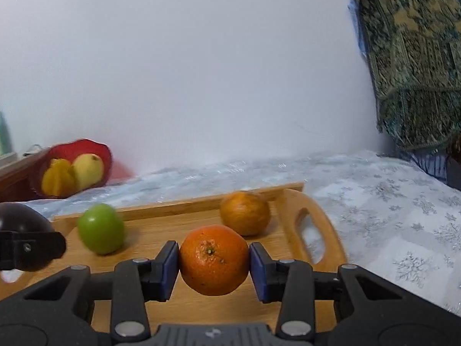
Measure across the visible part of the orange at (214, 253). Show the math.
Physical span: about 3.5 cm
Opposite edges: (214, 224), (214, 295)
Apparent span = 295 - 224 = 71 px
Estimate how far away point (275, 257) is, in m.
0.259
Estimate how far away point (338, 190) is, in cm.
39.5
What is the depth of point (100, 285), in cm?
8.7
